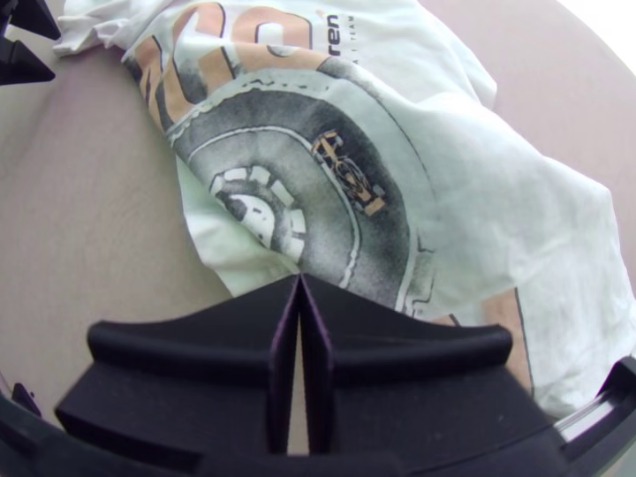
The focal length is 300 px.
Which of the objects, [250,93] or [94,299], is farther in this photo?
[94,299]

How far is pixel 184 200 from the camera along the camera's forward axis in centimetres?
16.7

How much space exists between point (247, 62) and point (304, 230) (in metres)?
0.09

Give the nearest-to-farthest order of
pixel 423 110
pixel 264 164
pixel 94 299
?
pixel 423 110
pixel 264 164
pixel 94 299

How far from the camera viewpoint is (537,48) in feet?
0.62

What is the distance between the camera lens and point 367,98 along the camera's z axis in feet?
0.36

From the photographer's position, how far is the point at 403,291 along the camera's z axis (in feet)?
0.41

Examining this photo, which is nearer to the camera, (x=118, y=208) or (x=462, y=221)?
(x=462, y=221)

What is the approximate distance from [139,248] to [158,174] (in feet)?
0.17

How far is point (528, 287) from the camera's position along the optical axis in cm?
11.2

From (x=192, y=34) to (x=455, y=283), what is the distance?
195mm

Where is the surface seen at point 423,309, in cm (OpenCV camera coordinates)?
(4.6, 3.1, 12.4)

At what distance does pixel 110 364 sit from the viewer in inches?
1.49

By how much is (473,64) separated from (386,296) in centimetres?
16.5

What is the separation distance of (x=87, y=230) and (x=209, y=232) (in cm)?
12.1

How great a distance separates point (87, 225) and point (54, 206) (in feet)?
0.17

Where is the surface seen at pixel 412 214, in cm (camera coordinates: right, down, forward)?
(3.7, -0.9, 11.6)

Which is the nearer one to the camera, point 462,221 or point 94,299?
point 462,221

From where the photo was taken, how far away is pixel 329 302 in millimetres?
74

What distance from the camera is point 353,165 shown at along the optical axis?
0.386ft

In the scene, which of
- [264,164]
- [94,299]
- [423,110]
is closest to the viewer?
[423,110]

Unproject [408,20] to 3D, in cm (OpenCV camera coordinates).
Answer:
(6.3, -14.1, 15.6)

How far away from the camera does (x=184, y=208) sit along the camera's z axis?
16.4 centimetres
